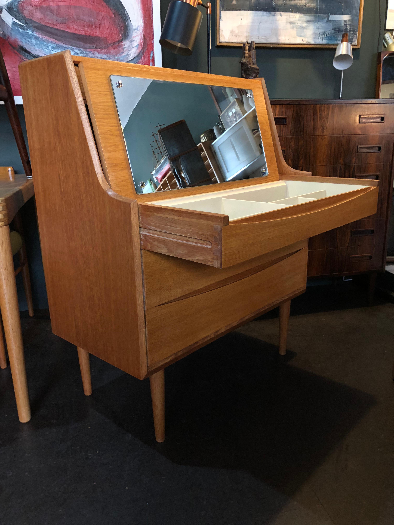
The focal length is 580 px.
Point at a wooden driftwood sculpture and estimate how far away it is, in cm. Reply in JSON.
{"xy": [249, 61], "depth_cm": 299.0}
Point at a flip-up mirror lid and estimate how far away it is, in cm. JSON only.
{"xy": [114, 125], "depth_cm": 183.0}
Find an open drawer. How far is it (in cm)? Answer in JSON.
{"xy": [251, 217], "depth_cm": 164.4}
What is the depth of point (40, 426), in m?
2.160
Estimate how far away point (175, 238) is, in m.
1.621
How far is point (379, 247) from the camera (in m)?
3.198
